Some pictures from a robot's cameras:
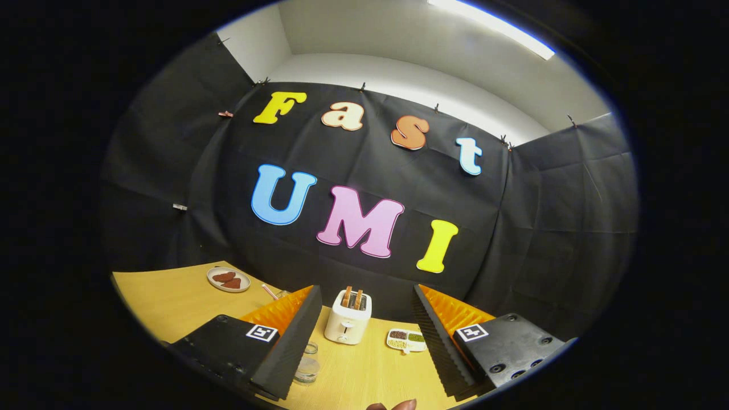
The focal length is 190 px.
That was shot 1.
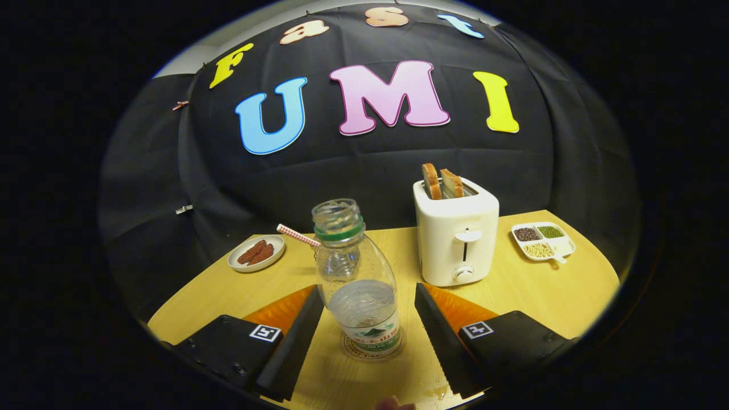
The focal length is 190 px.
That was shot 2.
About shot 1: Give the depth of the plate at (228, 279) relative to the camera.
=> It's roughly 58.0 cm from the lens.
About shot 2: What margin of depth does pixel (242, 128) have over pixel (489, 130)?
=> By about 7.1 cm.
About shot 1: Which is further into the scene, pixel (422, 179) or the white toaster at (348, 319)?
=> Pixel (422, 179).
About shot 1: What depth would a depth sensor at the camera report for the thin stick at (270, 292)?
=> Looks like 50.3 cm.
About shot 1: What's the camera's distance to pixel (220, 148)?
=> The camera is 82.3 cm from pixel (220, 148).
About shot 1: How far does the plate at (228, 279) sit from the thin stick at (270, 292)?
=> The distance is about 29.0 cm.
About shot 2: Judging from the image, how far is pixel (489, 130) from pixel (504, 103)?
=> Roughly 16.7 cm in a straight line.
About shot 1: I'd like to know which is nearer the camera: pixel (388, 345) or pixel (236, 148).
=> Looks like pixel (388, 345).
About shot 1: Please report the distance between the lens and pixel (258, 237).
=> About 79.5 cm.
